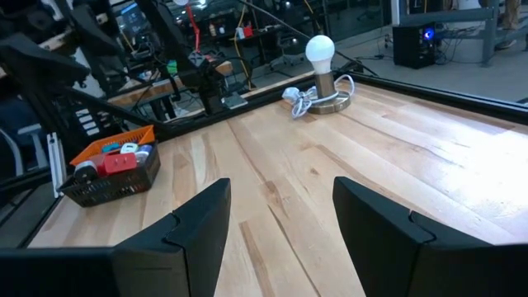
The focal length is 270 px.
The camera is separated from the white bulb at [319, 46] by 57 centimeters.
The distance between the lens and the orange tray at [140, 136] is 62 centimeters.
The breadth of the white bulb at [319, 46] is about 6 centimeters.
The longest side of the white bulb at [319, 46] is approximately 8 centimeters.
